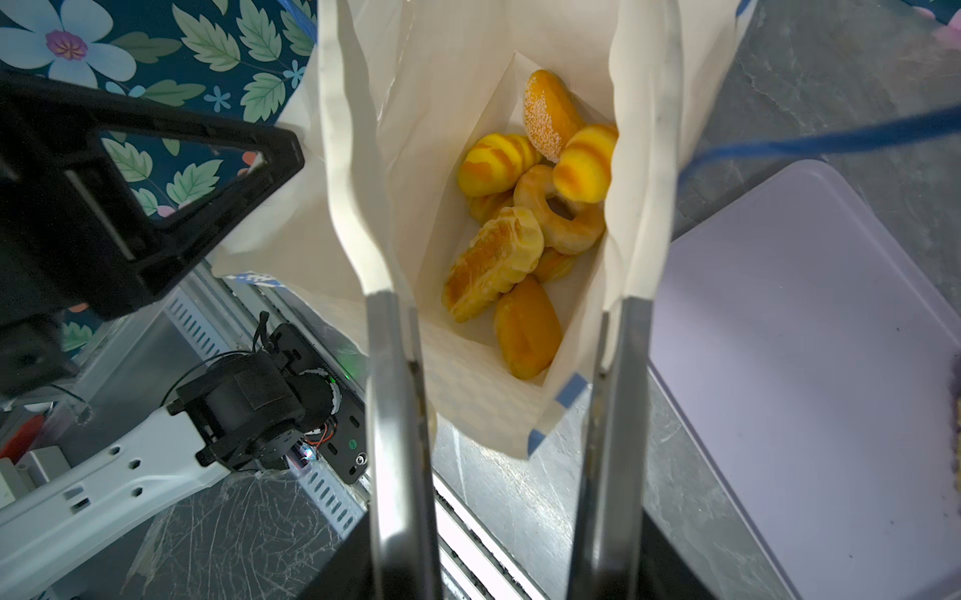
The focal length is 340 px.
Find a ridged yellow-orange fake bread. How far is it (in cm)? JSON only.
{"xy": [505, 248], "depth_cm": 30.6}
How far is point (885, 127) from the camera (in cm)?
36.3
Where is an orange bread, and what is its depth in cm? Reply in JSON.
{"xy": [498, 159], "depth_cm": 34.3}
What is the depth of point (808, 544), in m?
0.328
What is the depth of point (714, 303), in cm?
36.5
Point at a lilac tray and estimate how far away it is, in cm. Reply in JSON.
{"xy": [806, 346], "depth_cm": 34.8}
